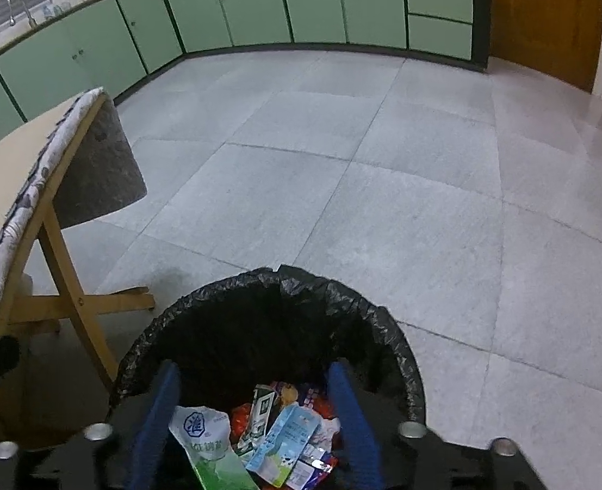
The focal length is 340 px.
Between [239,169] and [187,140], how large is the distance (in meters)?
0.381

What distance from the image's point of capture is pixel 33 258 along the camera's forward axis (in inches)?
37.80

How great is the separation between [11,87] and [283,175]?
61.83 inches

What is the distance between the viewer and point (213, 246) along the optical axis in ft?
2.864

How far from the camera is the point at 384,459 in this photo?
70 mm

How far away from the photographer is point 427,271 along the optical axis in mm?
747

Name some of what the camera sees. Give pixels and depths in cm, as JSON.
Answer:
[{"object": "light blue packet", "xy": [281, 440], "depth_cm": 43.6}, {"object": "black liner", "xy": [396, 344], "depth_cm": 33.5}]

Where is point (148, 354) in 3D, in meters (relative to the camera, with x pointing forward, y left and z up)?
(0.356, 0.181, -0.130)

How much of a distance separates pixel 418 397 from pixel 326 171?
0.826 metres

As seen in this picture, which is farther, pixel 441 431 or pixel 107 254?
pixel 107 254

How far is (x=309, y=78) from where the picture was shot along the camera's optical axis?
5.177 feet

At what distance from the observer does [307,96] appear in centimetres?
142.1

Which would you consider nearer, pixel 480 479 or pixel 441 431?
pixel 480 479

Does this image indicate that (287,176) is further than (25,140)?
Yes

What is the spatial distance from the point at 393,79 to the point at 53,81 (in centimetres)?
183.6

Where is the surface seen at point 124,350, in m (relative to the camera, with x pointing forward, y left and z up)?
(0.685, 0.416, -0.247)

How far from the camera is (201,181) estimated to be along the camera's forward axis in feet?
3.543

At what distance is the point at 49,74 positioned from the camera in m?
1.302
